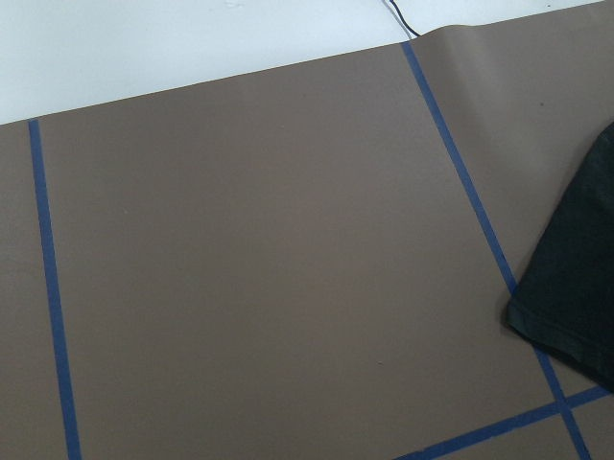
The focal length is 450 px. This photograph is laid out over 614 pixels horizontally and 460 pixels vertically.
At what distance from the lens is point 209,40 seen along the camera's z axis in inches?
21.59

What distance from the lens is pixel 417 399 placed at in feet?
1.25

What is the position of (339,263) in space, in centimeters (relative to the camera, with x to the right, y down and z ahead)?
(2.9, 2.8, 41.3)

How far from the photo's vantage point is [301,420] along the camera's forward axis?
36.8cm

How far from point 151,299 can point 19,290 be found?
0.11 m

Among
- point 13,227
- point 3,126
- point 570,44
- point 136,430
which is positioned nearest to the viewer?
point 136,430

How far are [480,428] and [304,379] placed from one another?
0.15 metres

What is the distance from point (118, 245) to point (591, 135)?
49.6 centimetres

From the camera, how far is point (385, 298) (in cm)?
40.6

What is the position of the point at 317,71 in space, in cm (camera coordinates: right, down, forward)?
(1.0, -17.3, 47.9)

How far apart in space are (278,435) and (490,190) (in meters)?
0.31

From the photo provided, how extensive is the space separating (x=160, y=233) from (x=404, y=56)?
1.058 feet

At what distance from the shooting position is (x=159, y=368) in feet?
1.23

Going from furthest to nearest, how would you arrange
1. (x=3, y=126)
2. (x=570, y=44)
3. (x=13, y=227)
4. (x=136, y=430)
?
(x=570, y=44), (x=3, y=126), (x=13, y=227), (x=136, y=430)

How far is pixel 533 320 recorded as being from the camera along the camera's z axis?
40.7 cm

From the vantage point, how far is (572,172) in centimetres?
46.2

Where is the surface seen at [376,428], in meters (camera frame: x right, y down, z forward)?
(0.057, 0.163, 0.370)

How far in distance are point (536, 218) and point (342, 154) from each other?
202mm

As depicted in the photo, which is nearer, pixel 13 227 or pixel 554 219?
pixel 13 227

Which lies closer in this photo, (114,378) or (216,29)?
(114,378)

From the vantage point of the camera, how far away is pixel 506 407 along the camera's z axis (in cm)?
38.3

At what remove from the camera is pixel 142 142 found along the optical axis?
43.9 centimetres

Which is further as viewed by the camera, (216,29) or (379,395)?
(216,29)
